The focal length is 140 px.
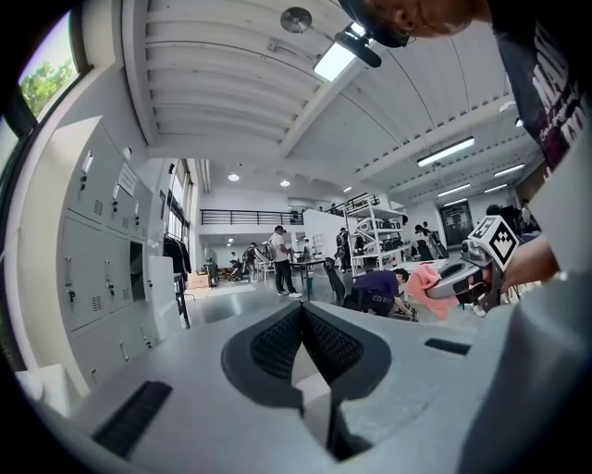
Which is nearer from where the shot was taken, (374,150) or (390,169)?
(374,150)

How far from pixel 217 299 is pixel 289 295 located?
5.625 ft

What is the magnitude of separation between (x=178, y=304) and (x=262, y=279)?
3570 millimetres

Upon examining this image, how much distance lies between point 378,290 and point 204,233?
21.405 feet

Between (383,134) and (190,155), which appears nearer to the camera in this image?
(190,155)

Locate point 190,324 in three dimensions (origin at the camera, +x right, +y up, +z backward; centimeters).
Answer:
(-159.3, -134.2, -154.7)

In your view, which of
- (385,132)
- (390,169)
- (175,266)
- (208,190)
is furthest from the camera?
(208,190)

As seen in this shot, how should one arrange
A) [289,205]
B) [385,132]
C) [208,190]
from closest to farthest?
[385,132] → [208,190] → [289,205]

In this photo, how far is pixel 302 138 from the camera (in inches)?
73.68

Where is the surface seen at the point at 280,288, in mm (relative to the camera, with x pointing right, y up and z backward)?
(-371, -1204, -2960)

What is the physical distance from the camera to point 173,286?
3.941 feet

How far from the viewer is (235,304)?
2.542 meters

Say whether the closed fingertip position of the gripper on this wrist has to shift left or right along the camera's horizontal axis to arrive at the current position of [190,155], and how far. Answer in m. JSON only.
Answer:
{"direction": "left", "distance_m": 1.447}

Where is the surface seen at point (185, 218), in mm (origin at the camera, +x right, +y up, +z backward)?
(-3986, 578, -4166)

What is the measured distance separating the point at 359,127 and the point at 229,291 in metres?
4.751

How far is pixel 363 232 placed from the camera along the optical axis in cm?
229.0

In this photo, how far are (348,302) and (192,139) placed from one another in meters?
3.035

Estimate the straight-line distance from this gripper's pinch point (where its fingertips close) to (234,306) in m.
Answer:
2.926

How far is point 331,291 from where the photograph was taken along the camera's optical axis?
291.5 cm

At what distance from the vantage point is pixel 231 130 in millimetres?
1519

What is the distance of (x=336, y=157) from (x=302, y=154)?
684 mm

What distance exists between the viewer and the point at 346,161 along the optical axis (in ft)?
8.349

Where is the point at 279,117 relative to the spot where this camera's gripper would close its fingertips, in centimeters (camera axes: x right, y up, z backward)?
(-22.9, 152.1, -132.4)

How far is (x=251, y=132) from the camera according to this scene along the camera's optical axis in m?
1.636

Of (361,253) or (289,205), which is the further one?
(289,205)

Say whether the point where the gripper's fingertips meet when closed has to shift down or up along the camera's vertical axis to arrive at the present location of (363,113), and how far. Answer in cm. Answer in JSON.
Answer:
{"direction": "up", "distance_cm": 166.4}

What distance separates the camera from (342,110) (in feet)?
4.547
